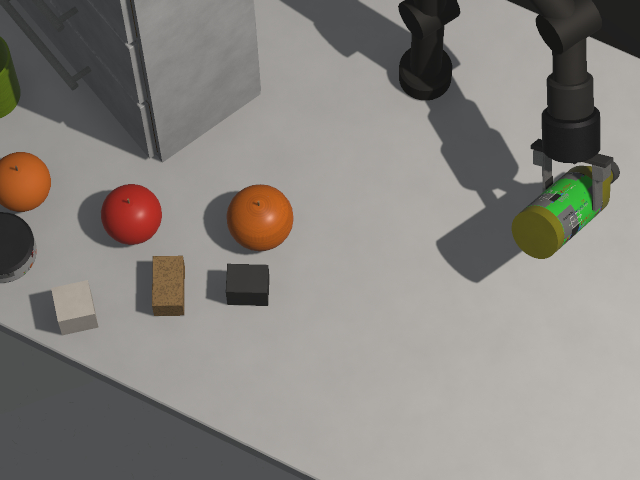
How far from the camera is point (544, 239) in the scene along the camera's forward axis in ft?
8.92

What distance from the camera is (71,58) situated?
2985 mm

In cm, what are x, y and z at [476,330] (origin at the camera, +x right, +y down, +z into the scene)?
(19.3, 11.2, 286.8)

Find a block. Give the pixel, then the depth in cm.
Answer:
(74, 307), 283.7 cm

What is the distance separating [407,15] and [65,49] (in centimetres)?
45.9

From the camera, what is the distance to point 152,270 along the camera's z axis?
2867 mm

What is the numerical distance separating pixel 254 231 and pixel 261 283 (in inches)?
2.54

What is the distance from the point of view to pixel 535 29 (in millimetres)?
3034

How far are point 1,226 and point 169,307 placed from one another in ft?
0.78

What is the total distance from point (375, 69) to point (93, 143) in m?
0.38

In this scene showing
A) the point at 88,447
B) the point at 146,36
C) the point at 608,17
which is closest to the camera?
the point at 146,36

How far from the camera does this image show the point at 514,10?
3046 millimetres

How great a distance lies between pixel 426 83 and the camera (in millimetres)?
2966

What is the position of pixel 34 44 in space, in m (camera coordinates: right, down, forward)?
(-0.361, -0.247, 2.943)

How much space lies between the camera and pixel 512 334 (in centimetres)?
286.5

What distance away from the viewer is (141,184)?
116.25 inches

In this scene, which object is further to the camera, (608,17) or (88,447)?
(88,447)

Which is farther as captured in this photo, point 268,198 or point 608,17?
point 608,17
